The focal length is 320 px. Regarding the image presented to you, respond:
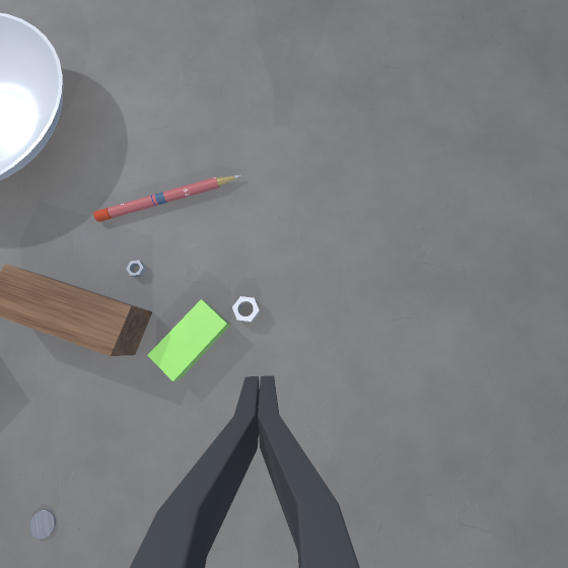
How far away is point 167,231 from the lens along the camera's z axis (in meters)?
0.28

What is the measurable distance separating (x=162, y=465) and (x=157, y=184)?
236 mm

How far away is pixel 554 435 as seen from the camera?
0.24 metres

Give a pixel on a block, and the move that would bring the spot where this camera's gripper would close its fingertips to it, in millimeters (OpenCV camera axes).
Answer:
(189, 340), offset (-63, -4, 107)

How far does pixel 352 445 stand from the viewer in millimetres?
244

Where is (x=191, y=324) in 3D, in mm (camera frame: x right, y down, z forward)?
(-73, 31, 250)

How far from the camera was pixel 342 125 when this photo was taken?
0.981 feet

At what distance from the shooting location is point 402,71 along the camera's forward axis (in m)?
0.31

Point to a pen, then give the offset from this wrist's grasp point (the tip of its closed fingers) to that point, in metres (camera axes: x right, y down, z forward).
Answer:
(161,198), offset (-0.097, -0.123, 0.140)

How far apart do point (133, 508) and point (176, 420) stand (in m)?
0.07

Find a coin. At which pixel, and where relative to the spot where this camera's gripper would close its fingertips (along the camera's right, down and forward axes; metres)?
(43, 523), offset (-0.169, 0.131, 0.097)

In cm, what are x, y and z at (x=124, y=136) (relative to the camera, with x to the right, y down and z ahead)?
(-15.2, -14.0, 30.4)

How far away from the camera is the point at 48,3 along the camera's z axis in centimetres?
33.9

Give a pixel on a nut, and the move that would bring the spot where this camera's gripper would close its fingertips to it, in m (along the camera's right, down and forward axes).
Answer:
[133,266], offset (-0.119, -0.063, 0.134)

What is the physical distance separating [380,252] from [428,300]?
5.6cm

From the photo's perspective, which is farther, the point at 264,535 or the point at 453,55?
the point at 453,55

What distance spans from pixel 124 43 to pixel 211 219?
0.22 metres

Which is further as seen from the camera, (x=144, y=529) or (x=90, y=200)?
(x=90, y=200)

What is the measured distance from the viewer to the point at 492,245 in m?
0.27

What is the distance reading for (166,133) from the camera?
30.3cm
